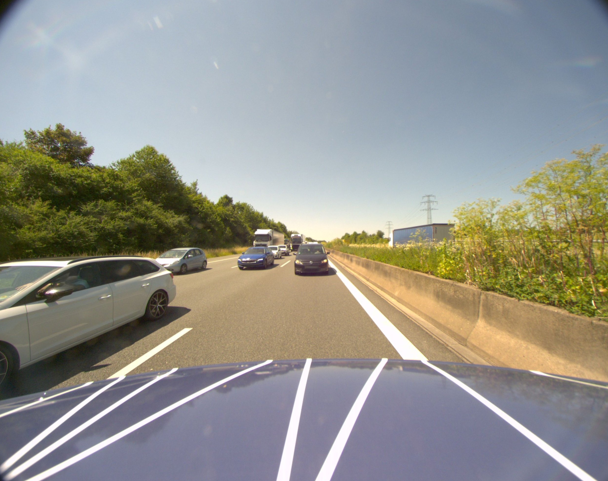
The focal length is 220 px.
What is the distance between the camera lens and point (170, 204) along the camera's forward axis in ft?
103

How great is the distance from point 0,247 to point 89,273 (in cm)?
1472

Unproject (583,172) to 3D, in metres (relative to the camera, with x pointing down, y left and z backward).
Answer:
(-0.78, -3.20, -2.51)

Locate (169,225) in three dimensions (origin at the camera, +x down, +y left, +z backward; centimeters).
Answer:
(-169, 1525, -2596)

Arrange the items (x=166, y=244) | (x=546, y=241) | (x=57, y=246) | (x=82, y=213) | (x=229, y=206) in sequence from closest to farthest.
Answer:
(x=546, y=241), (x=57, y=246), (x=82, y=213), (x=166, y=244), (x=229, y=206)

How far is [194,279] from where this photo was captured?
447 inches

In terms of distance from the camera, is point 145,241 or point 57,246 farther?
point 145,241

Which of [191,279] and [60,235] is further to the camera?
[60,235]

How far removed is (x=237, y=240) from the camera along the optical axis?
2109 inches

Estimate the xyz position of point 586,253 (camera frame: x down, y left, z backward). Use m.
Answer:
(0.15, -3.13, -2.39)

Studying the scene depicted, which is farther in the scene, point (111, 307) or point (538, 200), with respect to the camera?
point (111, 307)

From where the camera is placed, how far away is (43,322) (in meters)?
2.85

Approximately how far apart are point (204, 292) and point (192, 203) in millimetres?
33175

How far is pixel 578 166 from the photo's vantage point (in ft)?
8.34

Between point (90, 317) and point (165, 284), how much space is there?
187 centimetres

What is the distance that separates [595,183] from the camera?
2420 mm

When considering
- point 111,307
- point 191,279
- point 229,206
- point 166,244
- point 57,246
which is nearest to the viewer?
point 111,307

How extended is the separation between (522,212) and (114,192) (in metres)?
29.7

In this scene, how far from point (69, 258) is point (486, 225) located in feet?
74.0

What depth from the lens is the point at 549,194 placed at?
8.37 feet

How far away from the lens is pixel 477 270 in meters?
3.63

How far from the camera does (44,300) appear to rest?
302cm

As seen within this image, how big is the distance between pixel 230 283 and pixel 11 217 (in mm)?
13276
